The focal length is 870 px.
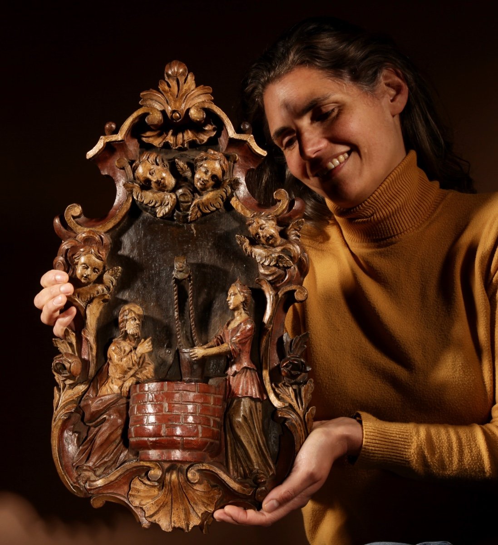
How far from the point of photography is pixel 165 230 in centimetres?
113

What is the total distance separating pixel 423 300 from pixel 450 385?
0.42 feet

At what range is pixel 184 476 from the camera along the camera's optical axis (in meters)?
1.01

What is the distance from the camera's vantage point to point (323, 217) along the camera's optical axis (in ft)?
4.58

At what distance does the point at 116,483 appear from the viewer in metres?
1.02

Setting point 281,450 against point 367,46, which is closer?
point 281,450

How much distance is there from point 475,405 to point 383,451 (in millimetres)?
167

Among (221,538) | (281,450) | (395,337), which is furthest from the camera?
(221,538)

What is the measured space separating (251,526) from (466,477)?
18.9 inches

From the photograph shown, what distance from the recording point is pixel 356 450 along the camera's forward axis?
1113mm

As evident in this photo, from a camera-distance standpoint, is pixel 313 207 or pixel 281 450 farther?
pixel 313 207

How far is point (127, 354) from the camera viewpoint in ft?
3.50

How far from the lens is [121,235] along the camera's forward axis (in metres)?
1.12

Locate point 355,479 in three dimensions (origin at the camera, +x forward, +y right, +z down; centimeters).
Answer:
(125, 15, 30)

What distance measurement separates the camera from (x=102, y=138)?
1.10m

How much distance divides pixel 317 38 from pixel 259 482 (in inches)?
24.8

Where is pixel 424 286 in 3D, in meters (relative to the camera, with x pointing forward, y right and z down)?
(1.25, 0.25, 0.02)

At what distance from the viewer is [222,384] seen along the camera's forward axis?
107 centimetres

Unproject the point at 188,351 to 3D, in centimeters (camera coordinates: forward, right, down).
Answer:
(107, -7, 10)

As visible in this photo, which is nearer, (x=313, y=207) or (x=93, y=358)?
(x=93, y=358)

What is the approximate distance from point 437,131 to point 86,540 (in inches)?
34.3

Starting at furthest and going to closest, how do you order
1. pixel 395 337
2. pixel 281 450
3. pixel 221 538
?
pixel 221 538 → pixel 395 337 → pixel 281 450

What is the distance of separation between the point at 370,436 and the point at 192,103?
483mm
